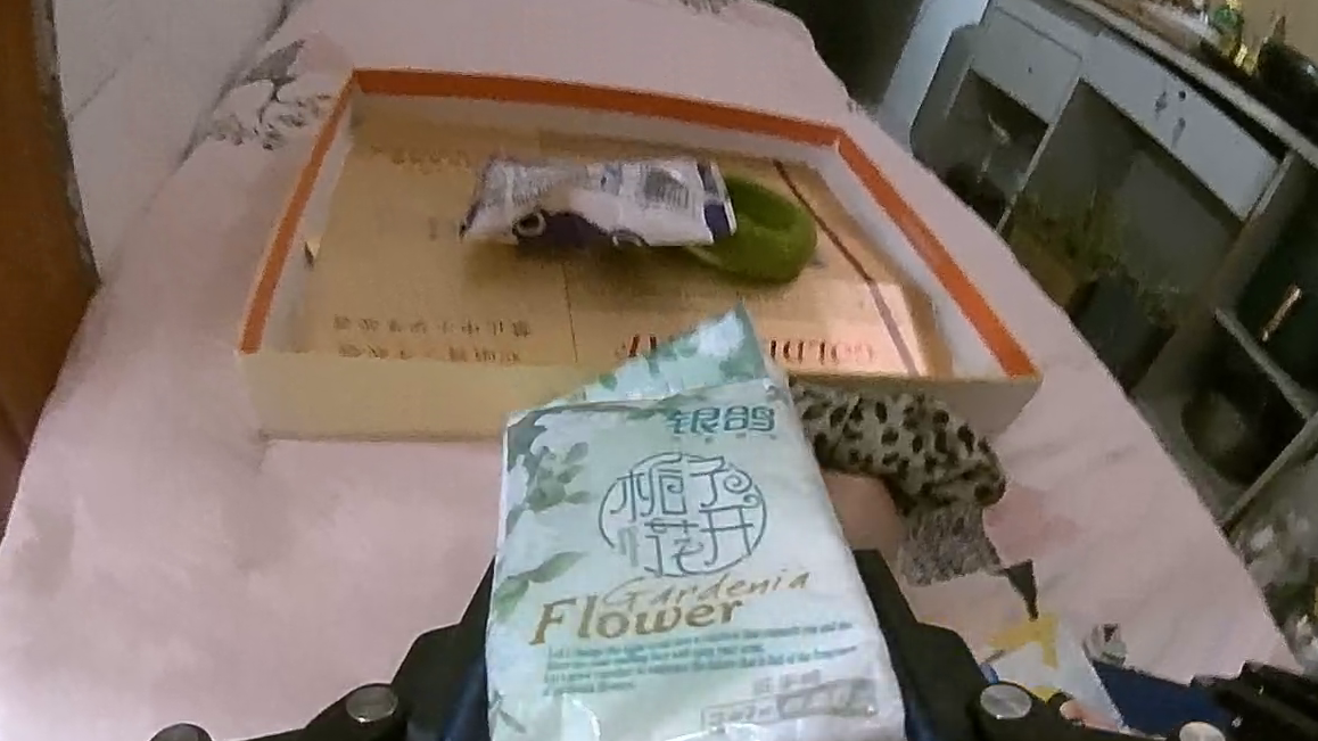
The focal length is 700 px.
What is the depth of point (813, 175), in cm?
42.7
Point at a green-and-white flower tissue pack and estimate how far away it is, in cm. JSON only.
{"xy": [677, 491], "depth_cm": 10.6}
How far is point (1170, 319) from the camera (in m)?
1.131
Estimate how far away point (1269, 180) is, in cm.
85.3
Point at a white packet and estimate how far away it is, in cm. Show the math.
Pixel: (598, 200)
Edges: (472, 202), (730, 202)
Apparent span = 730 − 472 = 258 px
Physical span ≈ 10.3 cm
Depth = focal length × physical span ÷ apparent span = 700 × 10.3 ÷ 258 = 27.9 cm
